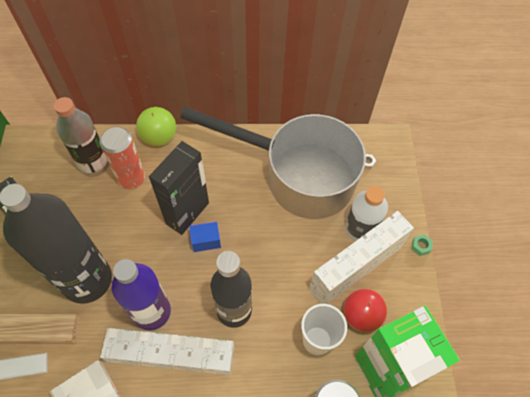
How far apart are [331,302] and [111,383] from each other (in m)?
0.377

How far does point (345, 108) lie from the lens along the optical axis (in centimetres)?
143.2

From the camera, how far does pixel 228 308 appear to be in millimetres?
767

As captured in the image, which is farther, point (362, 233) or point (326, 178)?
point (326, 178)

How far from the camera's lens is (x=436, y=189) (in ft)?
5.552

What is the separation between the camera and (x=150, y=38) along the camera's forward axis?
3.901 ft

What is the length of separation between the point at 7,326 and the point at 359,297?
567 millimetres

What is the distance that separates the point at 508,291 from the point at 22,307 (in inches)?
51.37

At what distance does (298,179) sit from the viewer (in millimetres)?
998

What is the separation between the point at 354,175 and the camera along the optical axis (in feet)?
3.251

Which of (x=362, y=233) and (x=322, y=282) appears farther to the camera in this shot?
(x=362, y=233)

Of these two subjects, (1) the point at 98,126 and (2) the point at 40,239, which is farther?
(1) the point at 98,126

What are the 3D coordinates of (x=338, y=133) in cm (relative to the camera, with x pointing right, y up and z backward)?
(13.7, 12.2, -98.0)

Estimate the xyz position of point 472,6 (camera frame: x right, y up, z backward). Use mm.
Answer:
(827, 767, -2083)

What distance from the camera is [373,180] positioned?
1004 millimetres

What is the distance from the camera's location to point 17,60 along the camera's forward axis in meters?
1.911

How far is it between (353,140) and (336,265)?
25.4 centimetres
